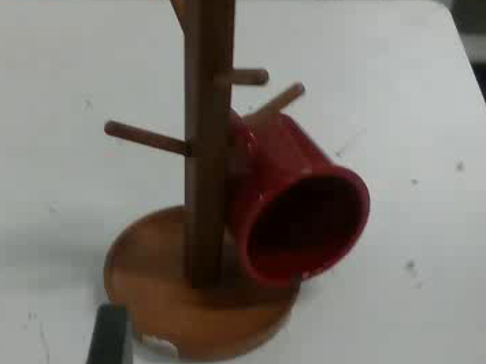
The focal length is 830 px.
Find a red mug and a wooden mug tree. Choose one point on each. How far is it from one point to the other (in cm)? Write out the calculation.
Red mug: pixel (299, 208), depth ~ 62.3 cm
Wooden mug tree: pixel (174, 271), depth ~ 61.5 cm
Gap in the image plane ~ 10.5 cm
Depth gap = 62.3 - 61.5 = 0.8 cm
Distance = sqrt(gap in the image plane**2 + depth gap**2) = sqrt(10.5**2 + 0.8**2) = 10.5 cm
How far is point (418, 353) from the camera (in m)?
0.586
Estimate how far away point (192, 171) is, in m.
0.532
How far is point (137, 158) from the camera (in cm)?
73.3
